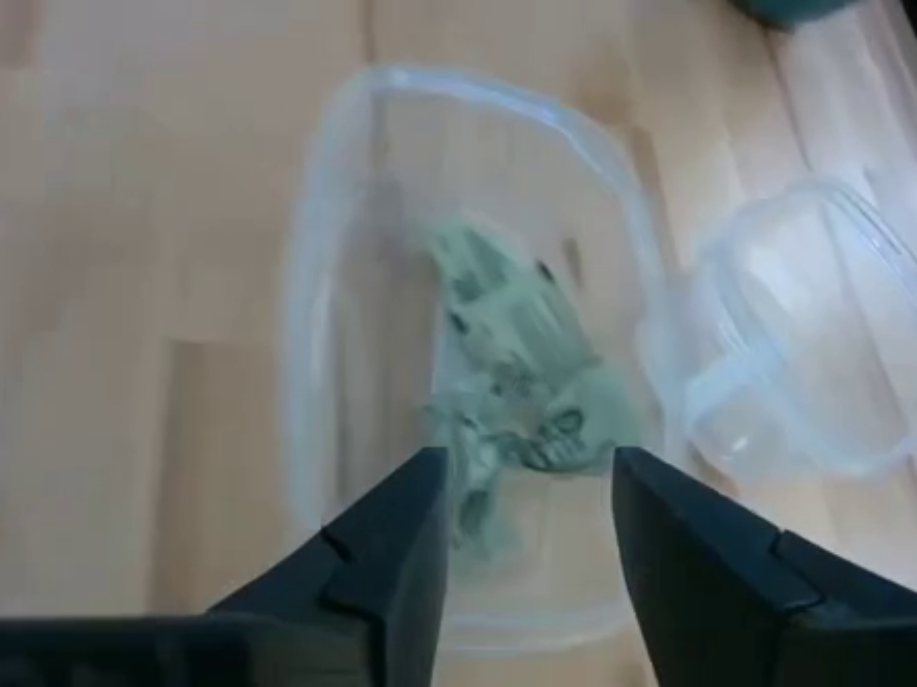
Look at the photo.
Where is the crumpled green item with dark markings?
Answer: Inside the larger clear container
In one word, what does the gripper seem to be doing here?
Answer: Grasping
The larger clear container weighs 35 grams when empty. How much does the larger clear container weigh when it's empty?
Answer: It weighs 35 grams when empty.
How big is the gap between the gripper tips and the bin at x=344, y=373 (cm)?
Answer: 9.7
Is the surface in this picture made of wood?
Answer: Yes, it looks wooden.
